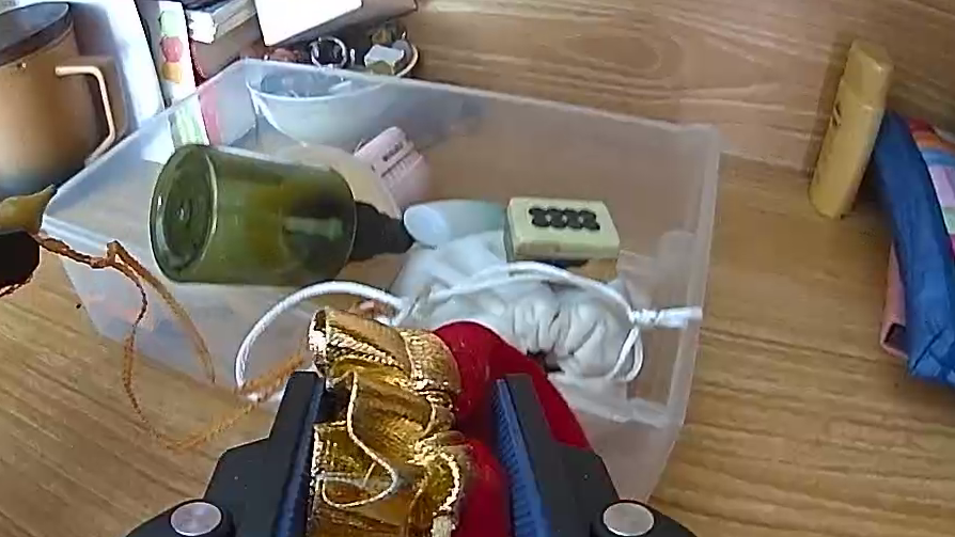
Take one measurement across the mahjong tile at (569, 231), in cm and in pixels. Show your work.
Actual size ≈ 3.5 cm
Edge pixels: (506, 229), (617, 234)
Size in the image = √((617 − 506)² + (234 − 229)²) = 111 px
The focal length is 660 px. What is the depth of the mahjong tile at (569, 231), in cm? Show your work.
Distance from the camera = focal length × actual size ÷ size in the image = 660 × 3.5 ÷ 111 = 20.8 cm
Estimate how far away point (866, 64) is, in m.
0.276
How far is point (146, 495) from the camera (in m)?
0.225
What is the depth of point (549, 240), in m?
0.197
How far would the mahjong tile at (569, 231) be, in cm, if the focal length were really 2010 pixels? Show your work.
Distance from the camera = focal length × actual size ÷ size in the image = 2010 × 3.5 ÷ 111 = 63.4 cm
